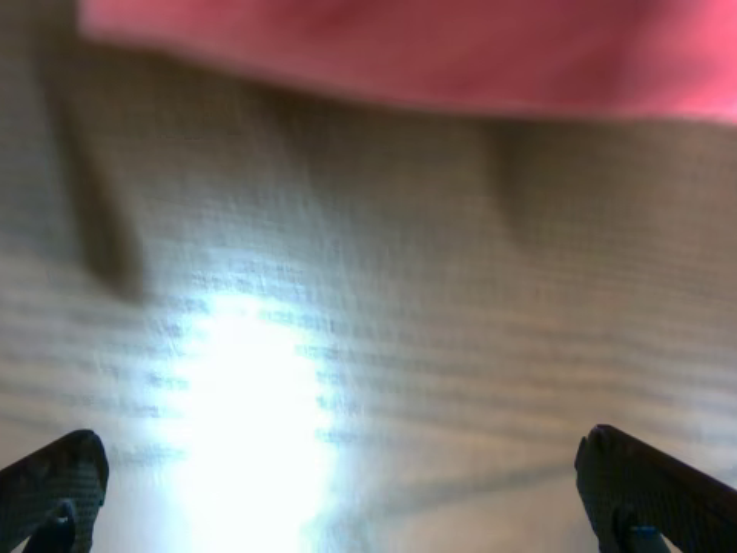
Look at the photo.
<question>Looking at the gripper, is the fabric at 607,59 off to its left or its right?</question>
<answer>right</answer>
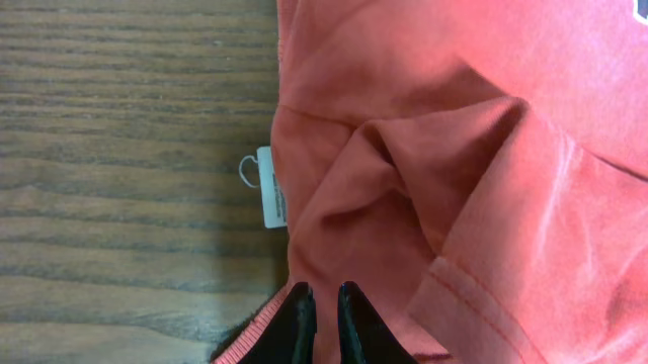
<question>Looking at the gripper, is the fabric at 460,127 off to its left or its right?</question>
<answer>right</answer>
